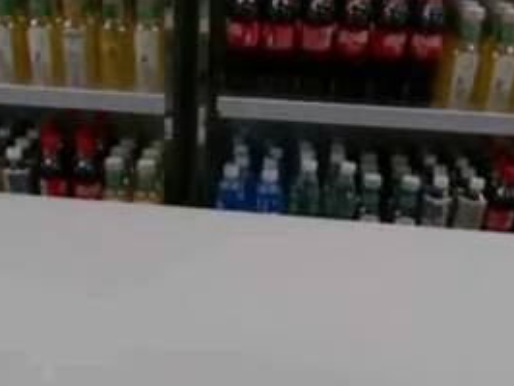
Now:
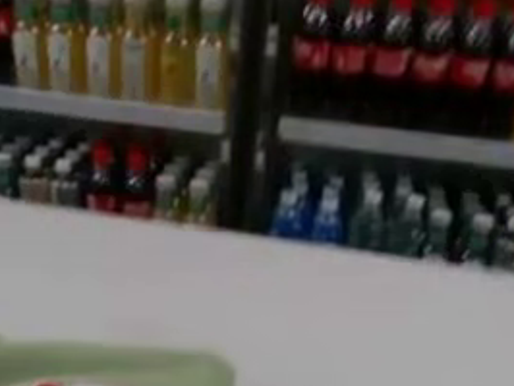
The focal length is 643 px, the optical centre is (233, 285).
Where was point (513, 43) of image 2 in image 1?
[426, 15]
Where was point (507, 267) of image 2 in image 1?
[435, 223]
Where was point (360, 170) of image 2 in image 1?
[296, 141]
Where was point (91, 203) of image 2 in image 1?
[44, 188]
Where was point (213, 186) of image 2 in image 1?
[159, 164]
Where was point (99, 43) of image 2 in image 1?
[40, 33]
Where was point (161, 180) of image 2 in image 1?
[109, 161]
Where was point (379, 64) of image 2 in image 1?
[307, 40]
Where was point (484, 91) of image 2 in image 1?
[403, 61]
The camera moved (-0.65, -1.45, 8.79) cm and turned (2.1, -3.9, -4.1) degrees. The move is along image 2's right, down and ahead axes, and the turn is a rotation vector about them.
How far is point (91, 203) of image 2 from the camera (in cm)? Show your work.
Match in image 1: (44, 188)
Lens distortion: small
Corrected for the turn = (44, 188) rotated by (-2.1, 3.9, 4.1) degrees = (98, 202)
Disparity in x = 98 - 91 = 7 px, too small to triangulate
Depth ~ 135.2 cm
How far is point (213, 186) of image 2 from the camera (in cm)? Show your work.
Match in image 1: (159, 164)
Lens distortion: small
Corrected for the turn = (159, 164) rotated by (-2.1, 3.9, 4.1) degrees = (211, 185)
Disparity in x = 211 - 213 = -2 px, too small to triangulate
Depth ~ 133.4 cm
